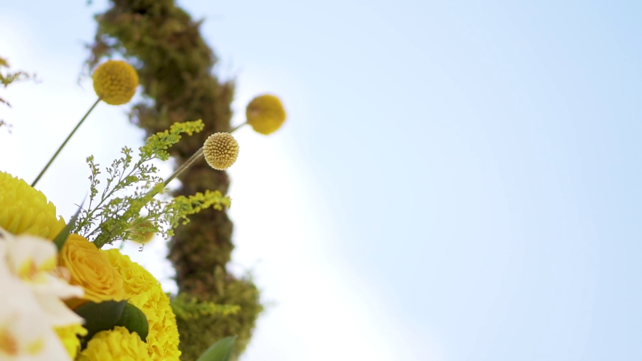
The yellow rose located at (91,271) has a width of 5.2 cm.
In camera coordinates, the green plant sprig located at (142,193) has a depth of 57.8 cm.
Looking through the camera, the yellow ruffled carnation located at (149,306) is about 62.1 cm away.
From the image, the width of the green plant sprig located at (142,193) is estimated at 6.9 cm.
The length of the green plant sprig located at (142,193) is about 12.1 cm.
The image puts the green leaf located at (100,317) at a depth of 54.8 cm.
Measured in 3D, the distance from the green plant sprig located at (142,193) to the yellow ruffled carnation located at (149,306) is 9.8 cm.
The yellow rose located at (91,271) lies at roughly 52.9 cm from the camera.
